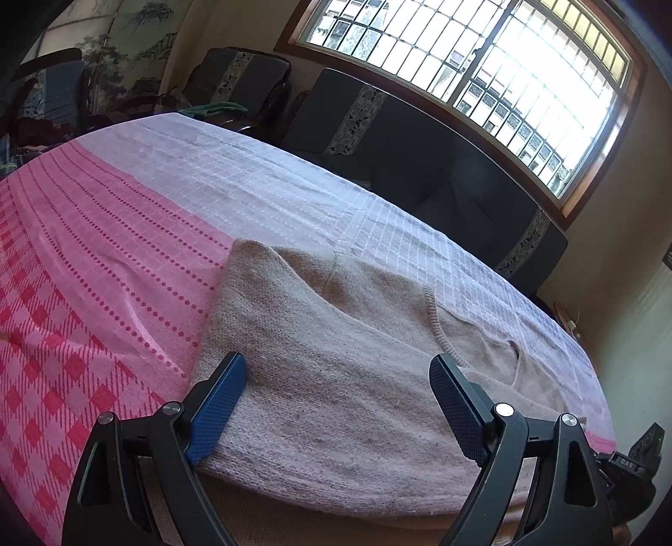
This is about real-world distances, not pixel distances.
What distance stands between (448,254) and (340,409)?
0.33m

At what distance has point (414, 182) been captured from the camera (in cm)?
104.3

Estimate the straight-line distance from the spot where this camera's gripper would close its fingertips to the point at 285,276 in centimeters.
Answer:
5.7

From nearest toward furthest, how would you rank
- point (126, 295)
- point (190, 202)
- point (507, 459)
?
point (507, 459) < point (126, 295) < point (190, 202)

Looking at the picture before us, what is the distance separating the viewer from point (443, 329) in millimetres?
228

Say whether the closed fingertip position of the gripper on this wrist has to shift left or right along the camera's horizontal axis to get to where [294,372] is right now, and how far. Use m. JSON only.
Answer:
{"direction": "left", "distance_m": 0.020}

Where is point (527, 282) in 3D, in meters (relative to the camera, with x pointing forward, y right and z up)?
(1.117, 1.028, 0.013)

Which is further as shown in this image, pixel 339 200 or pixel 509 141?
pixel 509 141

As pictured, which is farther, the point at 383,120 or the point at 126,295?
the point at 383,120

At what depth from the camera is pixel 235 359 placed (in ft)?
0.33

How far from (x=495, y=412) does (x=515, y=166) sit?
1.46m

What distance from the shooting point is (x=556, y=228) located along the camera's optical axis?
966 mm

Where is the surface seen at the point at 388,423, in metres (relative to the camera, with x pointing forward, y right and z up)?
(0.121, 0.027, -0.074)

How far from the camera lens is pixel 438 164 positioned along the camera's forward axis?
98.5cm

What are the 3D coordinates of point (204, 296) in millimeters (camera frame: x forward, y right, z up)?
(148, -84, -8)

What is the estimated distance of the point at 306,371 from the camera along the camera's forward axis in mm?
121

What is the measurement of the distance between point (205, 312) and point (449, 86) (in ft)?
5.33

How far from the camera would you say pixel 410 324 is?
210 millimetres

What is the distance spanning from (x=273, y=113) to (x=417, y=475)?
138.3 cm

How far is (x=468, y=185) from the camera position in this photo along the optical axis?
990 mm

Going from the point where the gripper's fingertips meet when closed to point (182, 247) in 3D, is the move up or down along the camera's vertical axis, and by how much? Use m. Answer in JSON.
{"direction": "up", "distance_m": 0.062}

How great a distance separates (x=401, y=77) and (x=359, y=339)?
5.245 feet

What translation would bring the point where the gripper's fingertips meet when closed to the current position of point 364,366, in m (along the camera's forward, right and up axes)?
(0.009, 0.015, -0.011)

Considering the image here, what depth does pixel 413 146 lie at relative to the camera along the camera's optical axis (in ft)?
3.22

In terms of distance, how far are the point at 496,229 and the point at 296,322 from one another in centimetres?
120.0

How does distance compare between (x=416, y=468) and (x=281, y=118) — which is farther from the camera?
(x=281, y=118)

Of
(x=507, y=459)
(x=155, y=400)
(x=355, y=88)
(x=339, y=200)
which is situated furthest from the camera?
(x=355, y=88)
